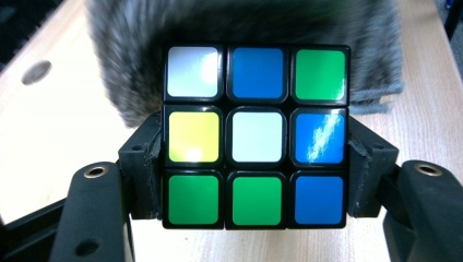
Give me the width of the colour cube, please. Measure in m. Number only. 0.063
